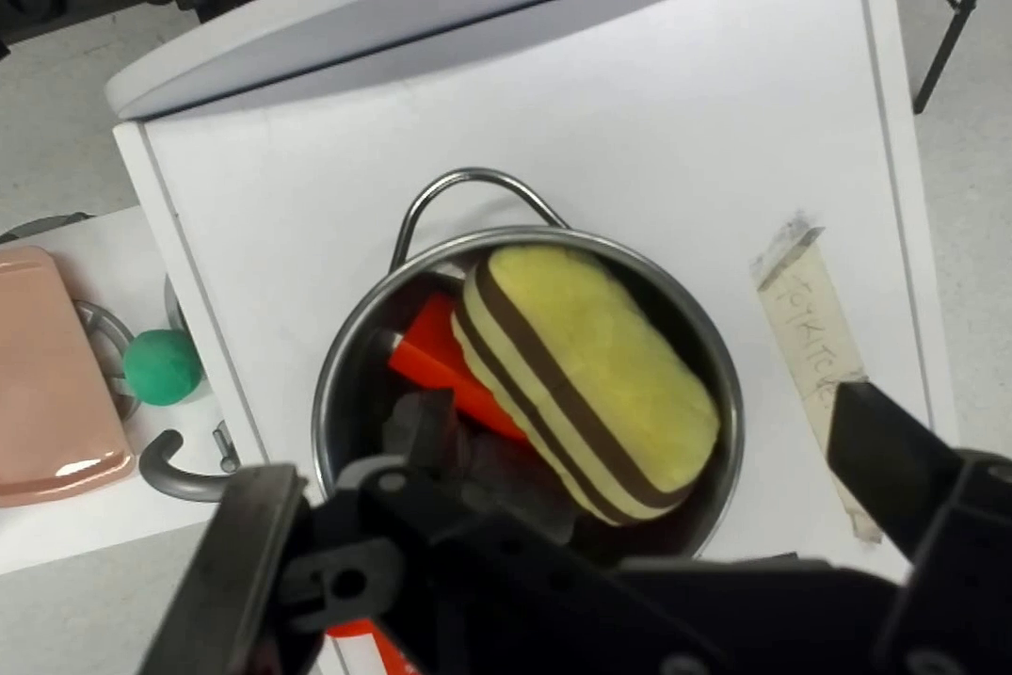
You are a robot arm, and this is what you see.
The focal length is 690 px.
The span of the yellow sponge at column 596, row 389 from edge to edge is 48 mm.
Judging from the image, the yellow sponge at column 596, row 389 is about 84 mm long.
Relative to the camera, the steel pot at column 358, row 392 sits at a depth of 216 mm.
Along the camera's viewing axis, the yellow sponge at column 596, row 389 is 182 mm out.
